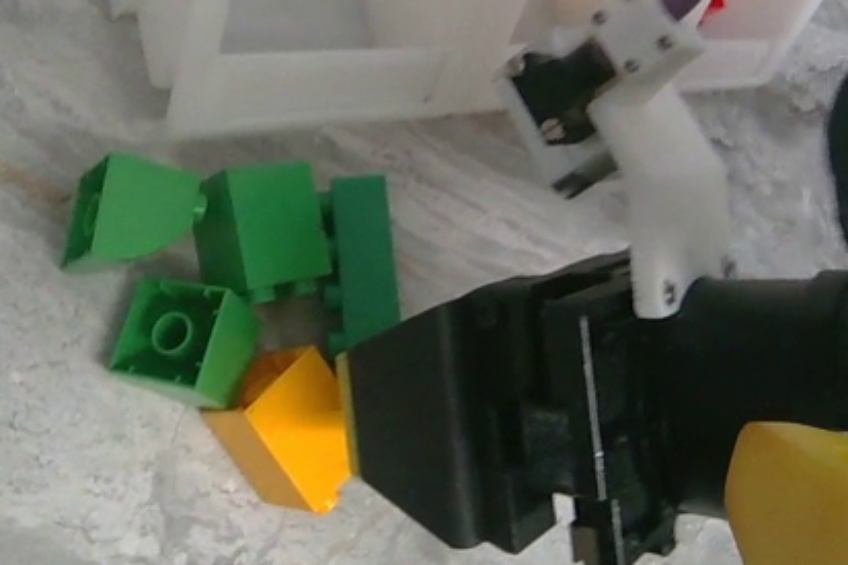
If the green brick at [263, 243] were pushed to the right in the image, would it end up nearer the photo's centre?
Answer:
yes
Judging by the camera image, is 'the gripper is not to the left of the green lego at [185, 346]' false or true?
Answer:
true
